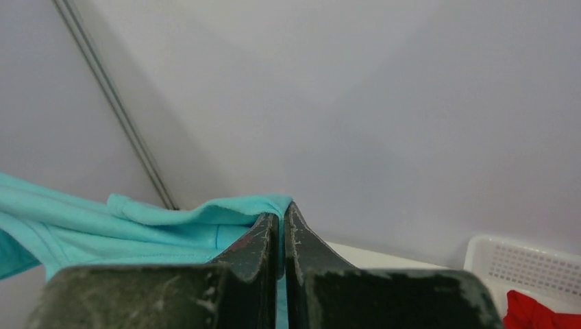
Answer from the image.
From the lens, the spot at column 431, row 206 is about 64.5cm away.
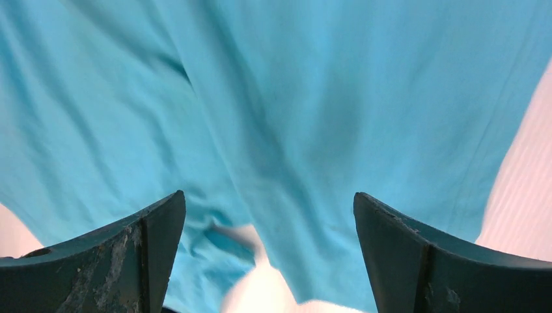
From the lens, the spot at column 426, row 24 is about 18.1cm away.
